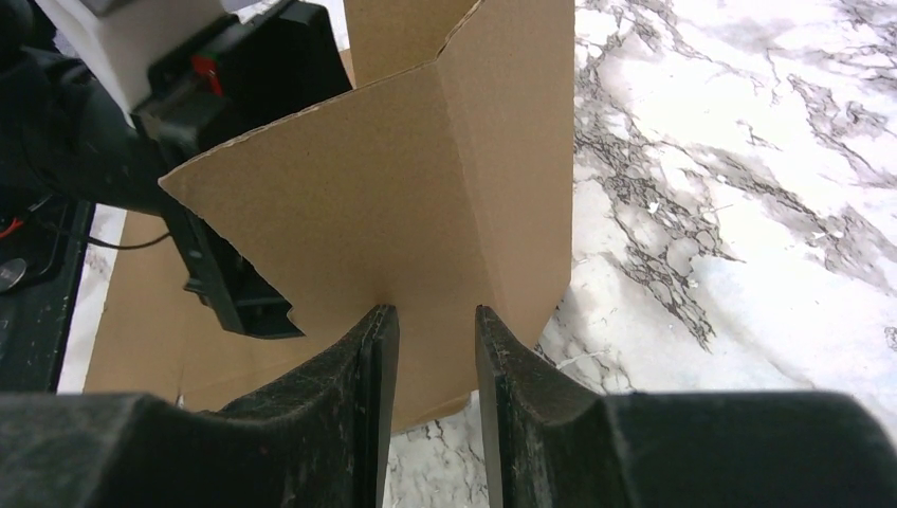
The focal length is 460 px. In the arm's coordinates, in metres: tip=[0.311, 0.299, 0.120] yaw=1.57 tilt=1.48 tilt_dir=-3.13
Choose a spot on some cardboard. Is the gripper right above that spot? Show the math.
Cardboard: at (390, 200)
Where the gripper would land: (449, 347)
Gap right in the picture ~ -0.003 m
Gap up in the picture ~ 0.011 m
Picture right, in the arm's axes = (cos(yaw), sin(yaw)) = (cos(1.57), sin(1.57)) = (0.001, 1.000)
Picture up, in the arm's axes = (-sin(yaw), cos(yaw)) = (-1.000, 0.001)
Move = gap right * picture right + gap up * picture up = -0.003 * (0.001, 1.000) + 0.011 * (-1.000, 0.001) = (-0.011, -0.003) m
New position = tip + move = (0.311, 0.299) + (-0.011, -0.003) = (0.300, 0.296) m
Length of the move = sqrt((-0.011)**2 + (-0.003)**2) = 0.011 m
Lined up (within 0.02 m)? 0.011 < 0.02, so yes
